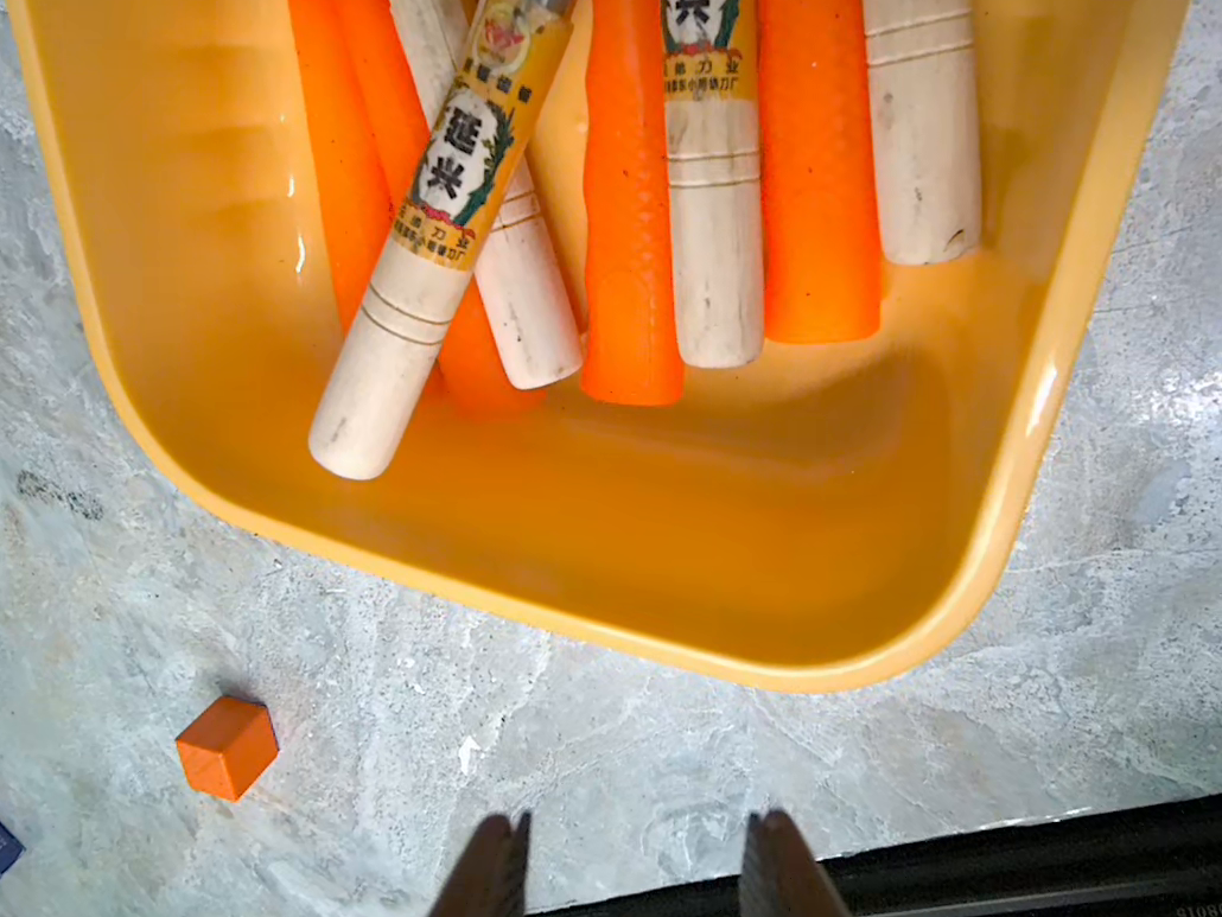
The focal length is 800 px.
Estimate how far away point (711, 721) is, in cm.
29.9
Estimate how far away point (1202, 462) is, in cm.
21.0
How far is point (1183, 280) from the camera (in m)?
0.20
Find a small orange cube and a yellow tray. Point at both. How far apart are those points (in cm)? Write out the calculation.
Small orange cube: at (230, 747), depth ≈ 36.9 cm
Yellow tray: at (768, 535), depth ≈ 22.1 cm
Offset across the image ≈ 25.0 cm
Depth offset = 36.9 - 22.1 = 14.8 cm
Total distance = √(offset across the image² + depth offset²) = √(25.0² + 14.8²) = 29.1 cm
